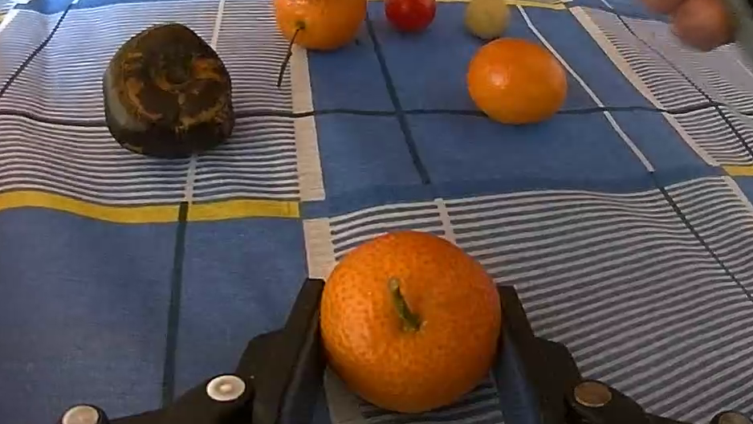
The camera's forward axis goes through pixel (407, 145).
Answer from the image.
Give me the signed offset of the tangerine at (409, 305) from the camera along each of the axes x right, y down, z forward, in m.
0.000, 0.027, 0.094
